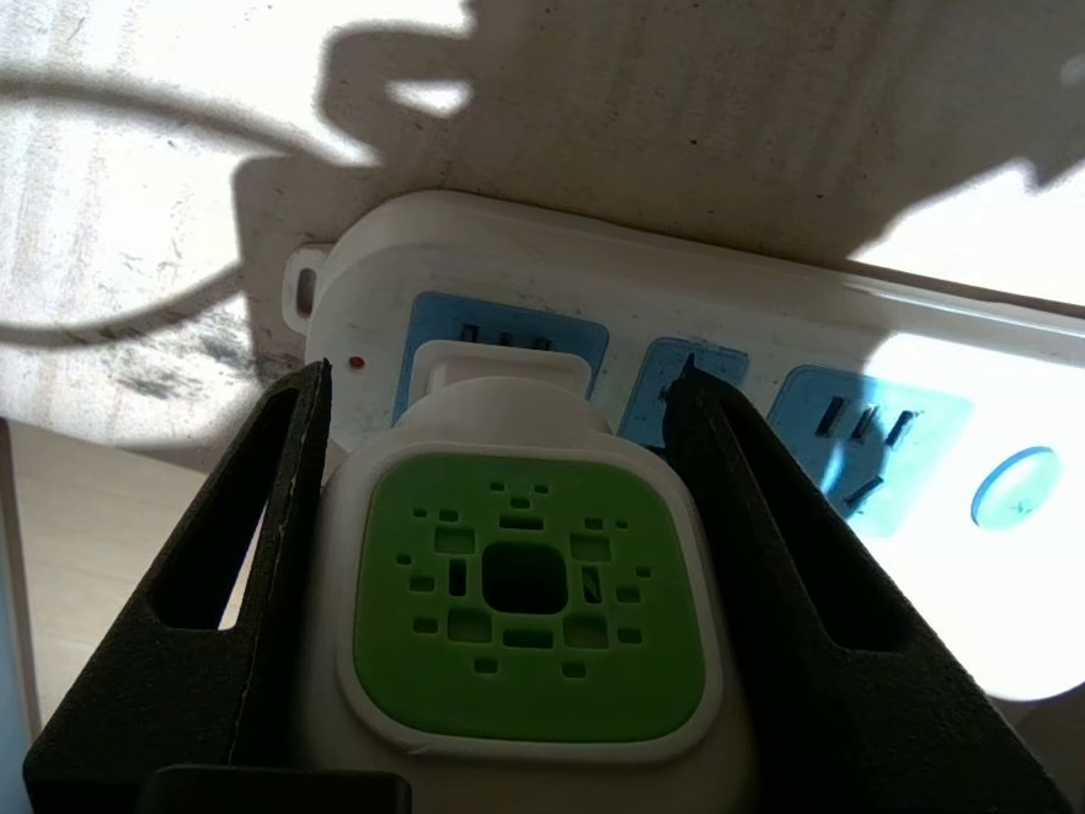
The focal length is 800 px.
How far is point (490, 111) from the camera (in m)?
0.150
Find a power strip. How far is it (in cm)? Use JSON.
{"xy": [875, 323], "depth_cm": 14.5}
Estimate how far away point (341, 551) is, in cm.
8.8
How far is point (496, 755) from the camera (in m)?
0.073
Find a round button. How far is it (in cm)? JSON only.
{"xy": [1015, 505], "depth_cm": 15.9}
